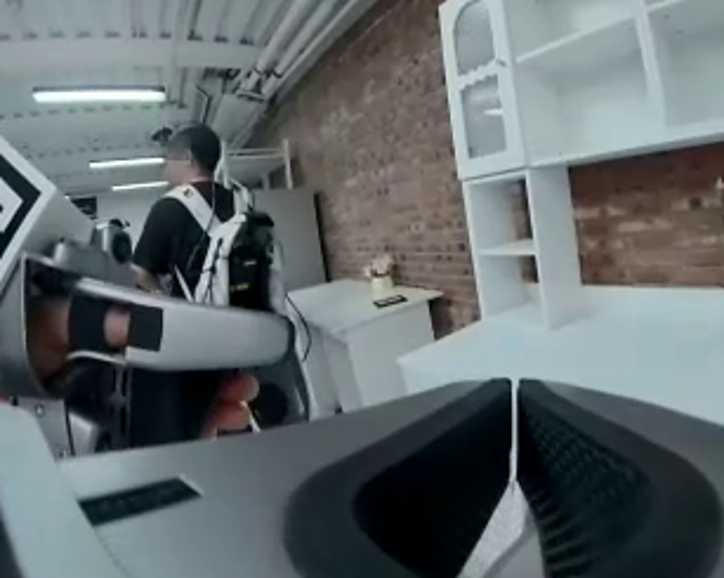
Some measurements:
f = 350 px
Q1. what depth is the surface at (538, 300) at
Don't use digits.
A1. One hundred eighteen centimetres

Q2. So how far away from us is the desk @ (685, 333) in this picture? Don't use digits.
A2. Sixty-two centimetres

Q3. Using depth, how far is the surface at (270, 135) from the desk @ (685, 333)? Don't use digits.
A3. Four hundred twenty-nine centimetres

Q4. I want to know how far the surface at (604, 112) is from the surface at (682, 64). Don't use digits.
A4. Twenty-eight centimetres

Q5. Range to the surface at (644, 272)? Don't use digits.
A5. Eighty-nine centimetres

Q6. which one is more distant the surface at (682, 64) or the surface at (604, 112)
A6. The surface at (604, 112)

